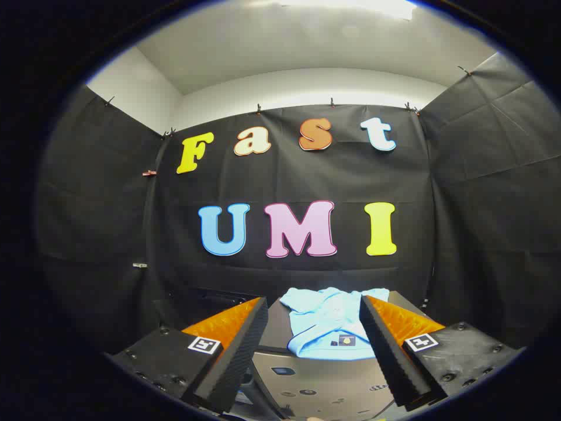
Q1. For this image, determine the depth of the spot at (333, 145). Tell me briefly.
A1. Estimated at 39.3 inches.

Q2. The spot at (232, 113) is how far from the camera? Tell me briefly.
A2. It's about 52.3 inches away.

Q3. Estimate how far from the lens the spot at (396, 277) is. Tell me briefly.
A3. Maybe 30.1 inches.

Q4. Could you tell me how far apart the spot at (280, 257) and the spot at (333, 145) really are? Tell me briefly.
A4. It's about 29.7 inches.

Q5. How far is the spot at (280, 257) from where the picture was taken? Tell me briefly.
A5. About 36.5 inches from the camera.

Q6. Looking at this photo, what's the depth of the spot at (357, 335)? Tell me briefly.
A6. Close to 9.8 inches.

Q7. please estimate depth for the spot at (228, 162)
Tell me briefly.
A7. 44.2 inches.

